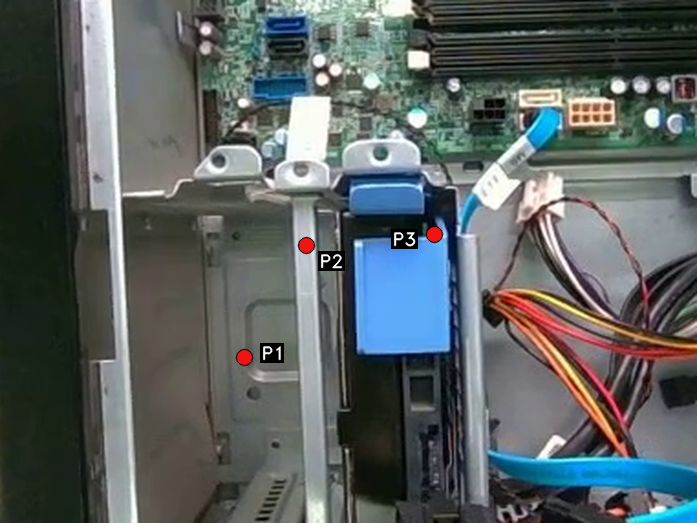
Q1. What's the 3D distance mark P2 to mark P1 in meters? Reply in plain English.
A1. Measured point to point, mark P2 and mark P1 are 0.168 m apart.

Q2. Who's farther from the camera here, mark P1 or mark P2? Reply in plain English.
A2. Between mark P1 and mark P2, the one lying at greater depth is mark P1.

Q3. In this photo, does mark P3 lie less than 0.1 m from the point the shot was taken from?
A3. no

